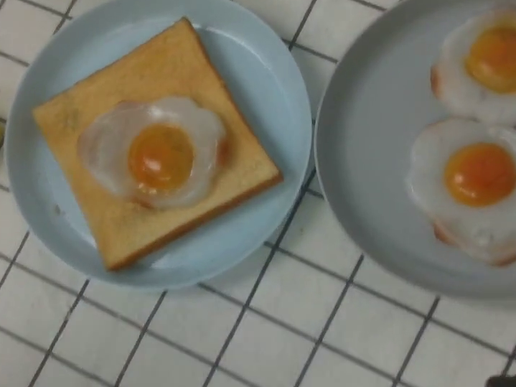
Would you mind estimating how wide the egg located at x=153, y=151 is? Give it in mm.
83 mm.
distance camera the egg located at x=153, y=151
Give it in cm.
37.2 cm.
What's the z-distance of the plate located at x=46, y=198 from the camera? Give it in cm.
40.8 cm.
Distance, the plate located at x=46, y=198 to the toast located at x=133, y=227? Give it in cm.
7.0 cm.
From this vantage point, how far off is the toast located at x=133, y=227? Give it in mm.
379 mm.
